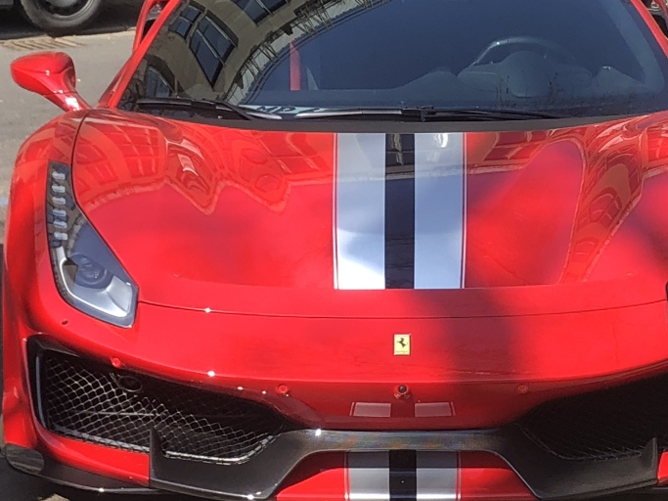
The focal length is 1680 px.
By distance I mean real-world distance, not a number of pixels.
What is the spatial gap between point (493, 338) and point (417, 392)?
0.73ft

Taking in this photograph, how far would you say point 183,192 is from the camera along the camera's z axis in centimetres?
438

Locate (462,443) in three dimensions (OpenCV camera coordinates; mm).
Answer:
(298, 449, 3901)

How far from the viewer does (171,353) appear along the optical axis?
155 inches

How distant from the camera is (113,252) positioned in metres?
4.18

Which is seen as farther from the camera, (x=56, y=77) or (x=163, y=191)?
(x=56, y=77)

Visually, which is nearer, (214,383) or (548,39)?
(214,383)

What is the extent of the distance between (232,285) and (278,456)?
16.7 inches

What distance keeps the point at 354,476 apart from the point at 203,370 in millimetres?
432

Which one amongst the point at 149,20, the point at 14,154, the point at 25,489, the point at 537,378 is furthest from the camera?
the point at 14,154

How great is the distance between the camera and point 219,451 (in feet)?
13.2

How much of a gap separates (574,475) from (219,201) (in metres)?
1.15

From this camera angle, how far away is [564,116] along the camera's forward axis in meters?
4.84

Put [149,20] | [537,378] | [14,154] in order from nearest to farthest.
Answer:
[537,378] → [149,20] → [14,154]

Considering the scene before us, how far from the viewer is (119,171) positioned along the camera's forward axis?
14.8ft

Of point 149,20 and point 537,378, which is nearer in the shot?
point 537,378

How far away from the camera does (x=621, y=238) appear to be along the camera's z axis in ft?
13.6

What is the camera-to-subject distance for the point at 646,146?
15.1 ft

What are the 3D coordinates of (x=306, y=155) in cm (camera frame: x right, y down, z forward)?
(-7, -26, 454)

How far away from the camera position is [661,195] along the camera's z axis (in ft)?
14.2

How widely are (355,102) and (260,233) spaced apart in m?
0.87

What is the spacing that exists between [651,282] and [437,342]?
0.56m

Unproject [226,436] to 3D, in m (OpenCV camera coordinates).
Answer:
(-0.26, 0.45, 4.04)
